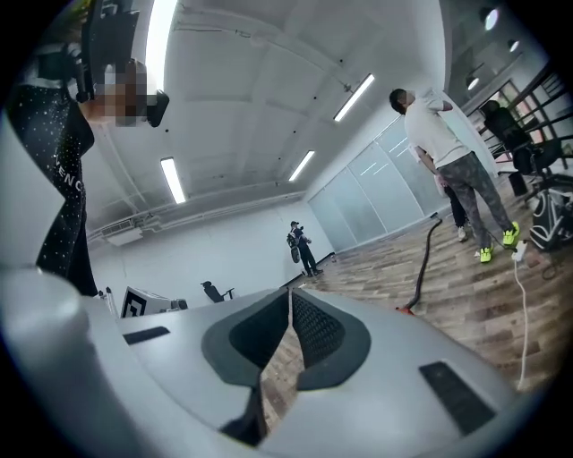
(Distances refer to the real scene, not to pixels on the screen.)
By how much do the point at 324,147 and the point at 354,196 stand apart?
197.5cm

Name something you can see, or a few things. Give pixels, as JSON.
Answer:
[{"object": "hose", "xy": [425, 259]}]

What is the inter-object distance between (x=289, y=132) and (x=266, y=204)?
8.360 ft

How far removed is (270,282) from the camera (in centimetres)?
401.7

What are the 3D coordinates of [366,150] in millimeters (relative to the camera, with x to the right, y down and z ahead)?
(2235, -2148, 3250)

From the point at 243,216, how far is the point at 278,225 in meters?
1.31

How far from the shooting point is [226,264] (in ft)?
12.04

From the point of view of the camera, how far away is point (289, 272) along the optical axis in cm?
439.5

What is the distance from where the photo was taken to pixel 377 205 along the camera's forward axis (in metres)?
3.54

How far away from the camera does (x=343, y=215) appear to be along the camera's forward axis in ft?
14.95

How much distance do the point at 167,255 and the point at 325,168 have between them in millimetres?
5709

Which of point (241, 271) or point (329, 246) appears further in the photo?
point (329, 246)

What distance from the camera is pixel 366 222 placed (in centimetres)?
396.6

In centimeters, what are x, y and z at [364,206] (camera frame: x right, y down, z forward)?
(238.1, -61.5, 385.5)

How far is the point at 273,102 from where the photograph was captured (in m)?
2.37

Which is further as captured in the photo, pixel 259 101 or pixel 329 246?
pixel 329 246

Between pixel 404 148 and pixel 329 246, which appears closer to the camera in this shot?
pixel 404 148

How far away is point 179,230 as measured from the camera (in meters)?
3.42
